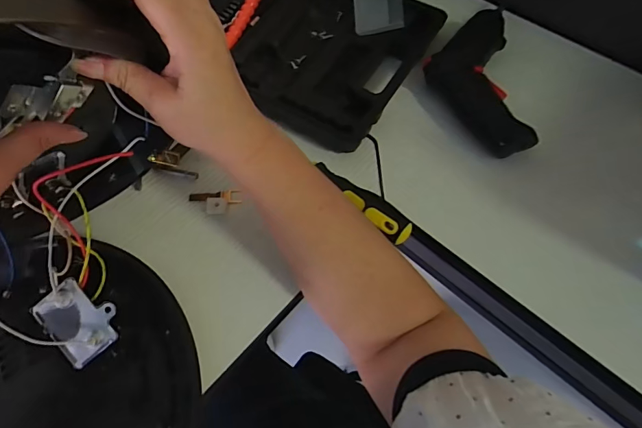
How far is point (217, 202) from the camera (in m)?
0.381
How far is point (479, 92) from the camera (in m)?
0.387
